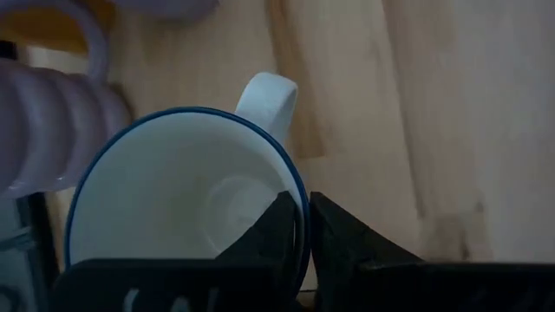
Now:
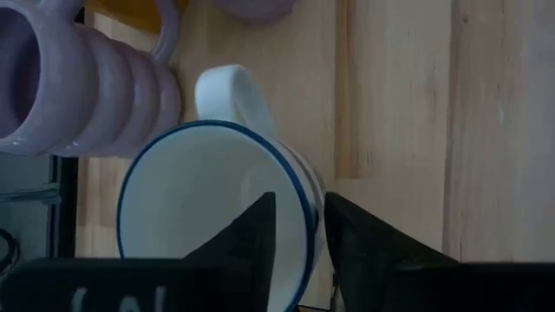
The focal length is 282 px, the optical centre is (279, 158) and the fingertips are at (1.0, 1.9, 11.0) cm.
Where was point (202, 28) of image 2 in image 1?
[135, 38]
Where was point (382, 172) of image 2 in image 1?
[345, 145]
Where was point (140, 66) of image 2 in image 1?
[76, 90]
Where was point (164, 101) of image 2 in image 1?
[111, 121]
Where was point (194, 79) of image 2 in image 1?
[139, 91]
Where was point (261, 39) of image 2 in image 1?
[195, 37]
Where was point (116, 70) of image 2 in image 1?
[46, 98]
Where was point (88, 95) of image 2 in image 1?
[17, 130]
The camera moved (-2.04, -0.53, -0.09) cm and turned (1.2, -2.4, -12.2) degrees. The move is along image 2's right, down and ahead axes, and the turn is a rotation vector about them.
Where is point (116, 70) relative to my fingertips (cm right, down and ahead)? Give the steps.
In image 1: (46, 98)
Lens distortion: small
With the camera's turn undone = (46, 98) rotated by (-1.2, 2.4, 12.2) degrees = (83, 61)
Disparity in x = 83 - 116 = -33 px
Pixels from centre = 83 - 279 = -196 px
Depth = (focal length × move right - pixels from centre × move ahead) / disparity = (282 × (-2.04) - (-196) × (-0.09)) / (-33) = (-575.28 - 17.64) / (-33) = -592.92 / (-33) = 18.0 cm
Right of the camera = (x - centre x) × depth / focal length = (116 - 279) × 18.0 / 282 = -10.4 cm
Down from the camera = (y - centre y) × depth / focal length = (70 - 158) × 18.0 / 282 = -5.6 cm
From the fingertips = (right, down, depth) - fingertips = (-10.4, -5.6, 18.0) - (1.0, 1.9, 11.0) = (-11.4, -7.5, 7.0) cm
Would the fingertips close on that exact spot? no
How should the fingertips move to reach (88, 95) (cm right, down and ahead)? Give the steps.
In image 1: (17, 130)
Lens distortion: small
With the camera's turn undone = (17, 130) rotated by (-1.2, 2.4, 12.2) degrees = (50, 86)
Disparity in x = 50 - 88 = -38 px
Pixels from centre = 50 - 279 = -229 px
Depth = (focal length × move right - pixels from centre × move ahead) / disparity = (282 × (-2.04) - (-229) × (-0.09)) / (-38) = (-575.28 - 20.61) / (-38) = -595.89 / (-38) = 15.7 cm
Right of the camera ≈ -10.8 cm
Down from the camera ≈ -3.5 cm
From the fingertips = (right, down, depth) - fingertips = (-10.8, -3.5, 15.7) - (1.0, 1.9, 11.0) = (-11.8, -5.4, 4.7) cm
Would the fingertips close on that exact spot? no
